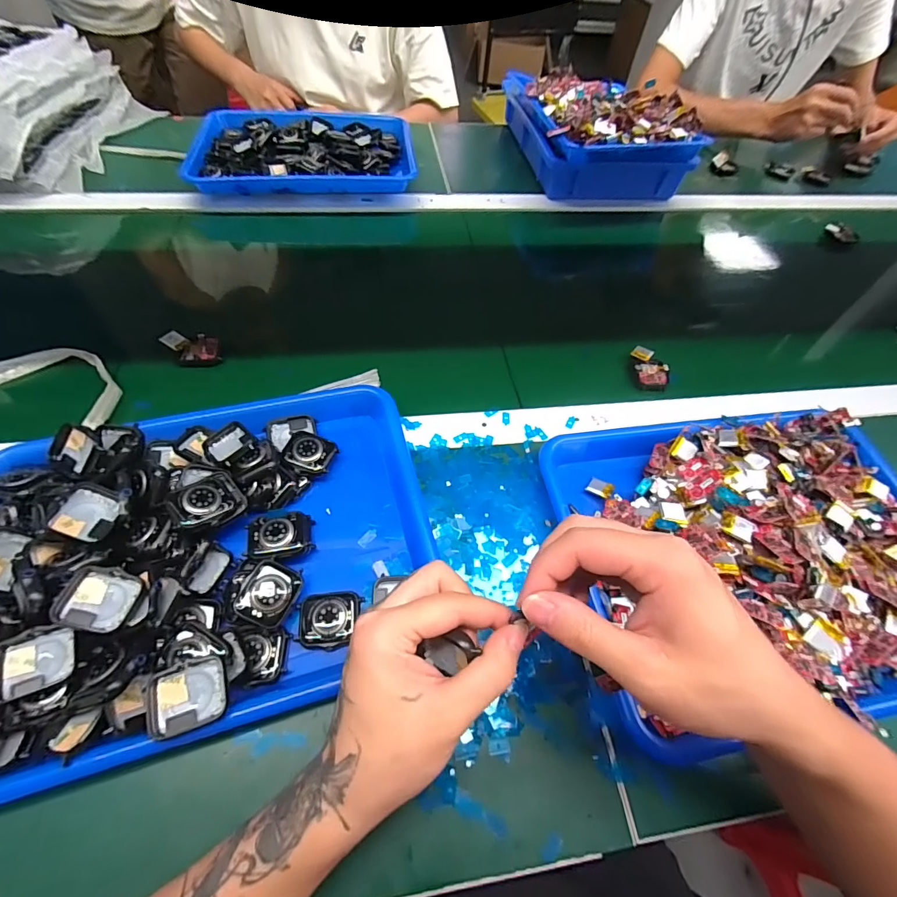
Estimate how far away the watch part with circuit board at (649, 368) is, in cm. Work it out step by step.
Endpoints: (647, 348), (647, 391)
Real span ≈ 5.0 cm
Span in the image = 391 - 348 = 43 px
Focal length ≈ 420 px
Depth = focal length * real span / span in the image = 420 * 5.0 / 43 = 48.8 cm
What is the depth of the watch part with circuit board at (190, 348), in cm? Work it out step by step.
Endpoints: (158, 340), (220, 349)
Real span ≈ 6.7 cm
Span in the image = sqrt((220 - 158)^2 + (349 - 340)^2) = 63 px
Depth = focal length * real span / span in the image = 420 * 6.7 / 63 = 44.7 cm
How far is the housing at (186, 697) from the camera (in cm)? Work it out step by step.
Endpoints: (187, 660), (186, 733)
Real span ≈ 4.4 cm
Span in the image = sqrt((187 - 186)^2 + (733 - 660)^2) = 73 px
Depth = focal length * real span / span in the image = 420 * 4.4 / 73 = 25.3 cm
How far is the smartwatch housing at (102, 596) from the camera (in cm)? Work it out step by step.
Endpoints: (55, 598), (139, 598)
Real span ≈ 5.4 cm
Span in the image = 139 - 55 = 84 px
Depth = focal length * real span / span in the image = 420 * 5.4 / 84 = 27.0 cm
